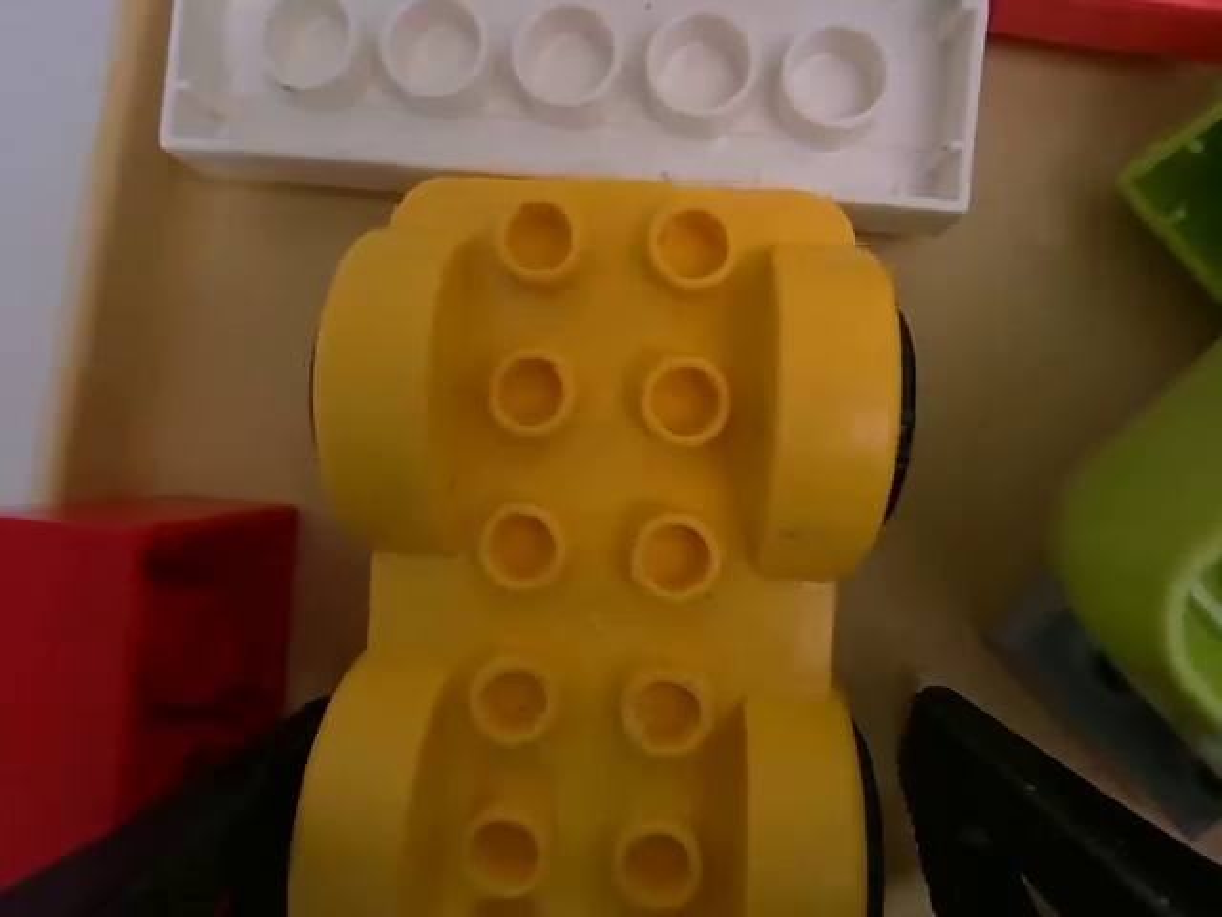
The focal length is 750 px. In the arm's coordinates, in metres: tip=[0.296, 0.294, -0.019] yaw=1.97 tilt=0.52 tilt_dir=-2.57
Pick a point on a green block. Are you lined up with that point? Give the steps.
Green block: at (1173, 186)
Spot straight below the gripper: (631, 736)
Gap right in the picture ≈ 0.066 m
Gap up in the picture ≈ 0.067 m
Picture right, in the arm's axes = (cos(yaw), sin(yaw)) = (cos(1.97), sin(1.97)) = (-0.389, 0.921)
Picture up, in the arm's axes = (-sin(yaw), cos(yaw)) = (-0.921, -0.389)
Move = gap right · picture right + gap up · picture up = 0.066 · (-0.389, 0.921) + 0.067 · (-0.921, -0.389) = (-0.087, 0.035) m
New position = tip + move = (0.296, 0.294) + (-0.087, 0.035) = (0.209, 0.329) m
Distance to move = √((-0.087)² + 0.035²) = 0.094 m
Lined up (within 0.02 m)? 0.094 ≥ 0.02, so no
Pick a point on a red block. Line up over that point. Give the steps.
Red block: at (146, 610)
Spot straight below the gripper: (631, 736)
Gap right in the picture ≈ -0.045 m
Gap up in the picture ≈ 0.019 m
Picture right, in the arm's axes = (cos(yaw), sin(yaw)) = (cos(1.97), sin(1.97)) = (-0.389, 0.921)
Picture up, in the arm's axes = (-sin(yaw), cos(yaw)) = (-0.921, -0.389)
Move = gap right · picture right + gap up · picture up = -0.045 · (-0.389, 0.921) + 0.019 · (-0.921, -0.389) = (0.000, -0.049) m
New position = tip + move = (0.296, 0.294) + (0.000, -0.049) = (0.296, 0.245) m
Distance to move = √(0.000² + (-0.049)²) = 0.049 m
Lined up before moving (within 0.02 m)? 0.049 ≥ 0.02, so no
